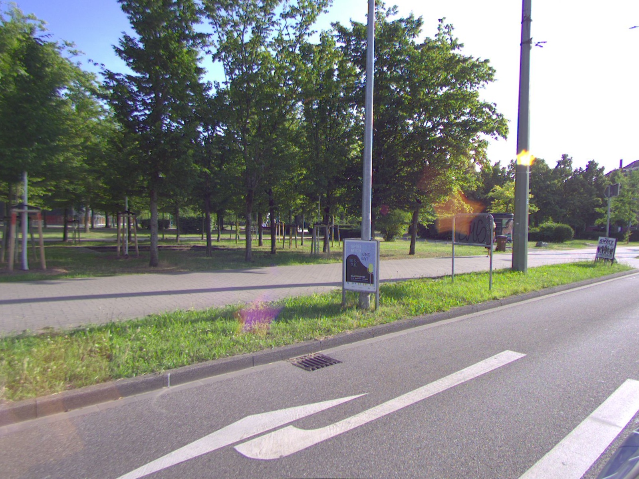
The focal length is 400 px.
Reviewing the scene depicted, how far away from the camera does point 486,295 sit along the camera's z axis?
27.1ft

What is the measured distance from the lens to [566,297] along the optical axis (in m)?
9.21

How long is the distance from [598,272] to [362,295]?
10415 millimetres

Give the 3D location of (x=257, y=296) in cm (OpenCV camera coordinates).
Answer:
(-112, 100, 723)

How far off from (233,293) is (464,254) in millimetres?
13503

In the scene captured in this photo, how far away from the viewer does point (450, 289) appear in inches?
340

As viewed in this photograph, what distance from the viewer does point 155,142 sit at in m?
10.4

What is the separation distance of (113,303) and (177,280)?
2361 mm

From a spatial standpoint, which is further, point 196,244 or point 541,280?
point 196,244

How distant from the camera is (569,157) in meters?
62.1

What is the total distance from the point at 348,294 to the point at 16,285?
20.2 feet

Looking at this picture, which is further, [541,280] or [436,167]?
[436,167]

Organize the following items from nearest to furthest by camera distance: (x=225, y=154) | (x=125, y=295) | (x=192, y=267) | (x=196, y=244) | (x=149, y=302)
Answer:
(x=149, y=302)
(x=125, y=295)
(x=192, y=267)
(x=225, y=154)
(x=196, y=244)

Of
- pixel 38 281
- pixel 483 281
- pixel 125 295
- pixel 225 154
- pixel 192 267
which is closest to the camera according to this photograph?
pixel 125 295

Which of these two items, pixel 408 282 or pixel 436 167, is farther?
pixel 436 167

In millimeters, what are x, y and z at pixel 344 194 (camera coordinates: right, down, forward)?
(1240, -2124, 19678)

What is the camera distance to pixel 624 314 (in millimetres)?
7306

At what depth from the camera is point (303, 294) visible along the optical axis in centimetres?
711

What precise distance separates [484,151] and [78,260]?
54.0 ft

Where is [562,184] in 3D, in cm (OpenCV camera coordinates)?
(3919, -856, 6302)

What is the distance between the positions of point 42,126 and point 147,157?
2259mm

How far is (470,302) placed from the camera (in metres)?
7.80

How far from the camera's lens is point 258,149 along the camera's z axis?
39.1ft
